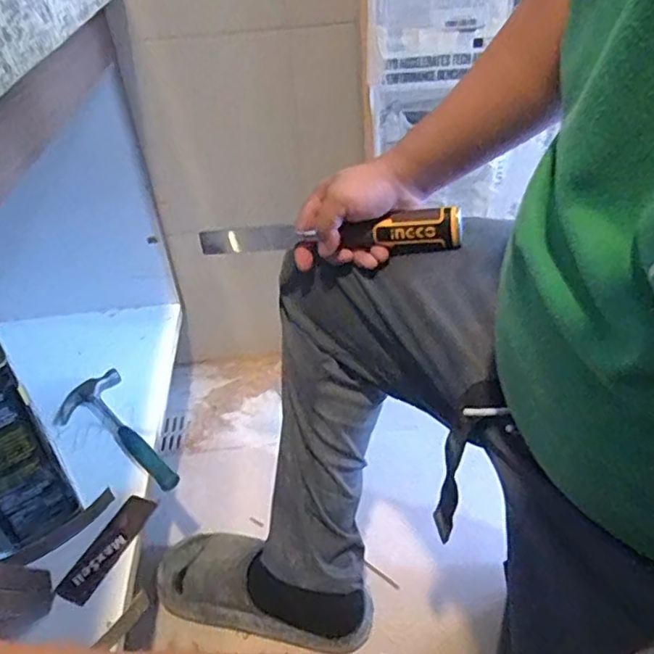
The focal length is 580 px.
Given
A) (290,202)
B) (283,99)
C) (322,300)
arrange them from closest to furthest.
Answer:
1. (322,300)
2. (283,99)
3. (290,202)

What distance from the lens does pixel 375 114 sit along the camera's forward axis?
76.4cm

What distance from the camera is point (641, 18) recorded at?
21.9 centimetres

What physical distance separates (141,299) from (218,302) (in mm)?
135

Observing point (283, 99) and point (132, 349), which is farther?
point (132, 349)

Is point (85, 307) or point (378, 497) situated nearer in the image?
point (378, 497)

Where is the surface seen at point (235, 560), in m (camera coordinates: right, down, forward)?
(-0.117, 0.299, 0.740)

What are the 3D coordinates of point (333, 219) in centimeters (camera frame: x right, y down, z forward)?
(0.6, -10.2, 54.7)

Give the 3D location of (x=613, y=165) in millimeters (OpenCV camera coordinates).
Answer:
(124, -70, 251)

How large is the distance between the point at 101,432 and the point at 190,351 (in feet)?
1.11

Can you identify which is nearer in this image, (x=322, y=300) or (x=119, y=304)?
(x=322, y=300)

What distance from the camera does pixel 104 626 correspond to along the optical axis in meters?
0.59

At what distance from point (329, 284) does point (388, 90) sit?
30.2cm

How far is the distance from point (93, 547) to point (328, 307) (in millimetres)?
393

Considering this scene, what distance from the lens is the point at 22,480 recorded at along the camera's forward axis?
0.63 m

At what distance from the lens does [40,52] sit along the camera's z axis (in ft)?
1.56

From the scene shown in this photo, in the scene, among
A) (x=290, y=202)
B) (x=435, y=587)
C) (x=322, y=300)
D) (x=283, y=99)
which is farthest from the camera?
(x=290, y=202)

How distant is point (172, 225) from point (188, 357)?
303mm

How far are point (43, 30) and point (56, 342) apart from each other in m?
0.60

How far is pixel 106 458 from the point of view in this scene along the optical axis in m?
0.78

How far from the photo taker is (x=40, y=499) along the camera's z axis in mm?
656

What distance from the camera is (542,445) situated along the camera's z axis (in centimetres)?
33.3

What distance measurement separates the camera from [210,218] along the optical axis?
924 mm
